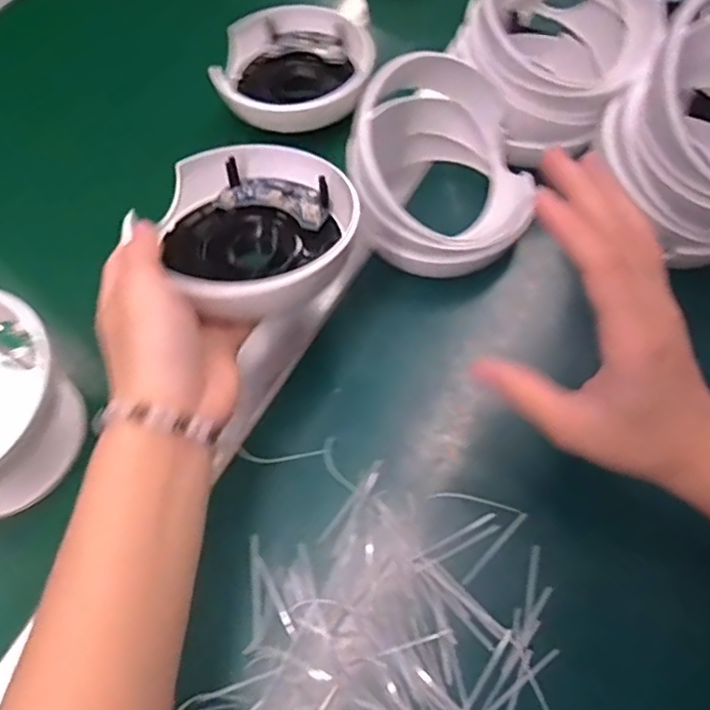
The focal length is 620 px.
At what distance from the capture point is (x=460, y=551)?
1.059ft

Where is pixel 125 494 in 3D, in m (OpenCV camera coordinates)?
(-0.085, 0.052, 0.230)

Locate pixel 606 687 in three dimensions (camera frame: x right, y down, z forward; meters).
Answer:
(0.133, 0.175, 0.328)

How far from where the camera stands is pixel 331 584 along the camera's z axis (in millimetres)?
319

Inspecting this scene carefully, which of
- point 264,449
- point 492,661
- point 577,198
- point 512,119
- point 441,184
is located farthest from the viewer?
point 441,184

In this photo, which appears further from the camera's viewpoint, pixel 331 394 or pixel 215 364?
pixel 331 394

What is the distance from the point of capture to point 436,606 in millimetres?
312

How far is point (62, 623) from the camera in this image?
0.210 metres

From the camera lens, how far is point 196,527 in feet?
0.834

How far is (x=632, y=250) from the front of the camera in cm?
25.4

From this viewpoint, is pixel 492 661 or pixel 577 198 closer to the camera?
pixel 577 198

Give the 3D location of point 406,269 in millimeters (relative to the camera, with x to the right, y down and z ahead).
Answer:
(34, -56, 405)

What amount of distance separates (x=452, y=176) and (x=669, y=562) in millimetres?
285

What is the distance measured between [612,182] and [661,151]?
0.100 metres

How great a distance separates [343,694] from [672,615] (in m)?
0.174

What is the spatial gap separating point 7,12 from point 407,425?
22.55 inches

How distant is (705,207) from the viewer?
34.5 centimetres

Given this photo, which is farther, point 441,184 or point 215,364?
point 441,184

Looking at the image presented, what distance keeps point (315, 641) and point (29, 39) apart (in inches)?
24.75

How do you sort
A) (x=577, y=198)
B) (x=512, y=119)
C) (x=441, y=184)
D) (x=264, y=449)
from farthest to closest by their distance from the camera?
(x=441, y=184) → (x=512, y=119) → (x=264, y=449) → (x=577, y=198)

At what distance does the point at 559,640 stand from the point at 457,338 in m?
0.178

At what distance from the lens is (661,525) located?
1.054 ft

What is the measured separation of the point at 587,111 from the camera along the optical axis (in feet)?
1.304
